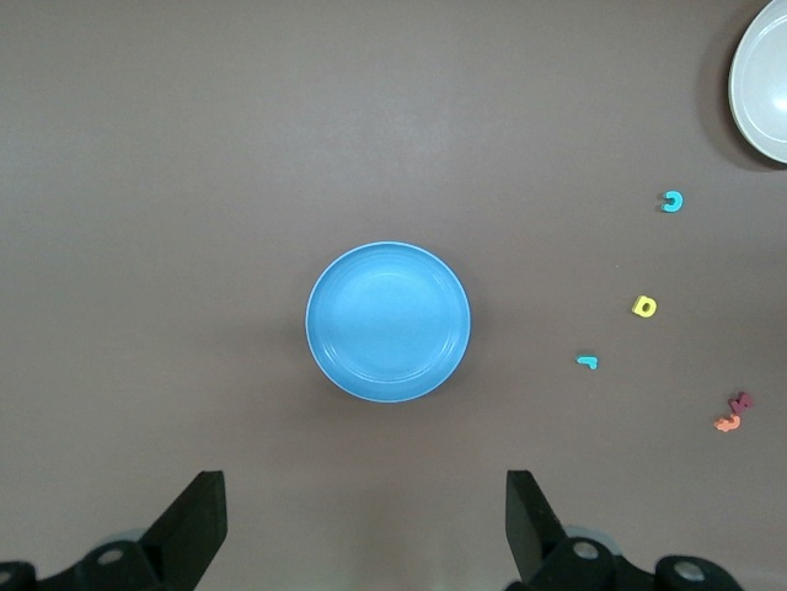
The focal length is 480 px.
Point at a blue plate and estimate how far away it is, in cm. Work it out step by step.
Position in the image: (389, 308)
Endpoints: (306, 321), (470, 321)
Span in the image = 470 - 306 = 164 px
Physical span ≈ 19.7 cm
Depth = focal length · physical span / span in the image = 480 · 19.7 / 164 = 57.7 cm
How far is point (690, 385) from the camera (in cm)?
62.3
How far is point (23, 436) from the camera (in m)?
0.609
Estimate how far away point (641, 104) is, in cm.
55.9
